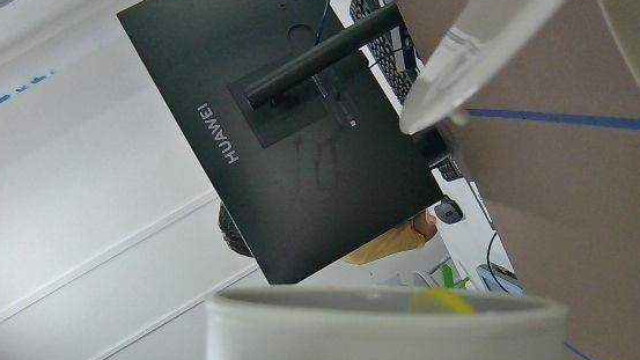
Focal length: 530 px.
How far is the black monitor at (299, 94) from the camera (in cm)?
85.6
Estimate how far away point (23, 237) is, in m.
2.533
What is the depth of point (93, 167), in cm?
253.8
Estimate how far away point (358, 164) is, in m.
0.857
